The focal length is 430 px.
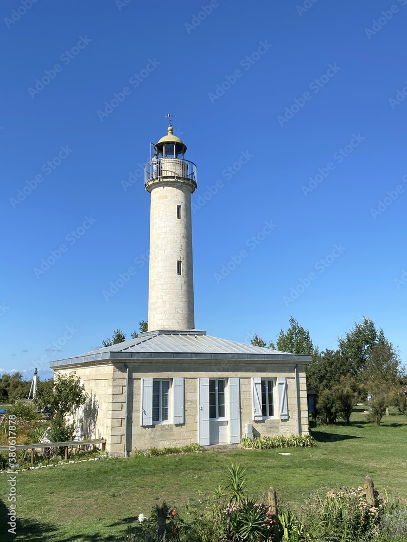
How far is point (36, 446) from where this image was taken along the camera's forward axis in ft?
39.6

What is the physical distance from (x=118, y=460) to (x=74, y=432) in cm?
274

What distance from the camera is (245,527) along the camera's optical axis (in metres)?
5.42

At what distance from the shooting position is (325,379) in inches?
1284

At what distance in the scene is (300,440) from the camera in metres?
16.0

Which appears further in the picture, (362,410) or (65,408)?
(362,410)

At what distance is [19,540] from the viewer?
6.42 m

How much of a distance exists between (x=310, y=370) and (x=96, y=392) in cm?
2172

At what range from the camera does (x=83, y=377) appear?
52.4 ft

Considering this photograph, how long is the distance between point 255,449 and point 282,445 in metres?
1.26

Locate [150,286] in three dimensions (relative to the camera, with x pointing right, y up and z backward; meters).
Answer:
(-2.46, -0.72, -19.88)

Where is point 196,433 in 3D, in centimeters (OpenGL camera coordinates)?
(-23, -551, -1445)

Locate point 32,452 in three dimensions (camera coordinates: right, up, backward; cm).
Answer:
(-482, -514, -1207)

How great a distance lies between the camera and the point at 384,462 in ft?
42.4

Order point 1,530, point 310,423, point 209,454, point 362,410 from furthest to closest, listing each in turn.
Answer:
point 362,410 > point 310,423 > point 209,454 > point 1,530

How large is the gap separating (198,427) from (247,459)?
2.09m

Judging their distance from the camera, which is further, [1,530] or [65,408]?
[65,408]

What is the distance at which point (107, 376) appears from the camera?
13.9m

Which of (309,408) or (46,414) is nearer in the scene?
(46,414)

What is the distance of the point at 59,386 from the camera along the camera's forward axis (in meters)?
14.5

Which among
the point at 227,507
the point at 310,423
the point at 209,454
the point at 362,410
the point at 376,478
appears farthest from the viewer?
the point at 362,410

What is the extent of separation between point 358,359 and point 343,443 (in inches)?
1435

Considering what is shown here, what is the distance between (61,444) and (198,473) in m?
4.33
